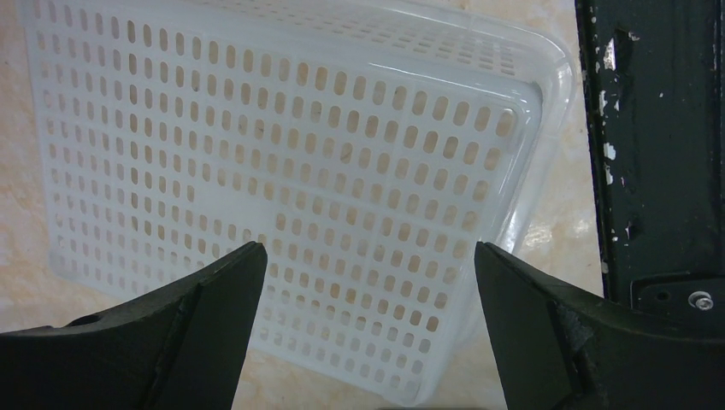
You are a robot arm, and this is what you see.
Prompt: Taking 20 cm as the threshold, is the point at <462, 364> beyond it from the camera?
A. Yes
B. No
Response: A

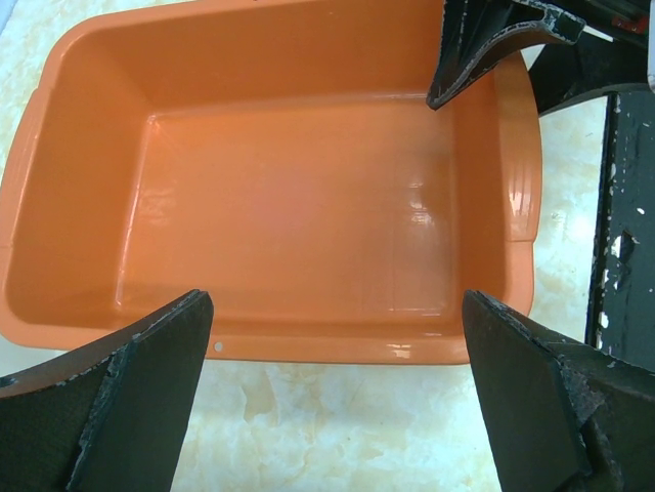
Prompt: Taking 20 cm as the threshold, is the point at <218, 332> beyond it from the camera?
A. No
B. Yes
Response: B

